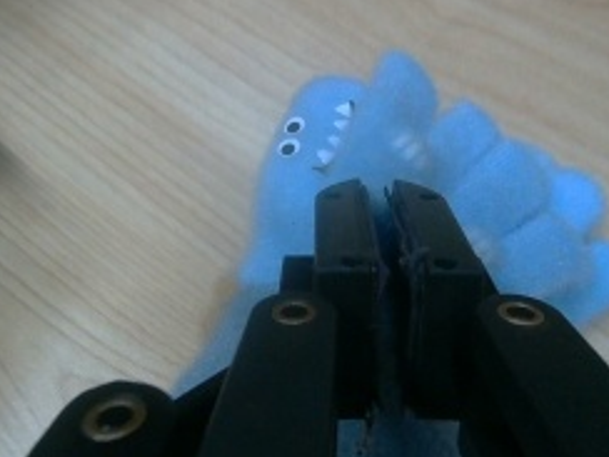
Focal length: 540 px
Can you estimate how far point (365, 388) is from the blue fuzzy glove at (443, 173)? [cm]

7.9 centimeters

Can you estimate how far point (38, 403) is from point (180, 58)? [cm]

12.4 centimeters

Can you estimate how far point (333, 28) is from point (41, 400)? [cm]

15.7 centimeters

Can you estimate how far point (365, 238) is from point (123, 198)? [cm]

11.4 centimeters

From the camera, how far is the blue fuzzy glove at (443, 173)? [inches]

5.7 inches

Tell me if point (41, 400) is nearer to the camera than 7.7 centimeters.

no

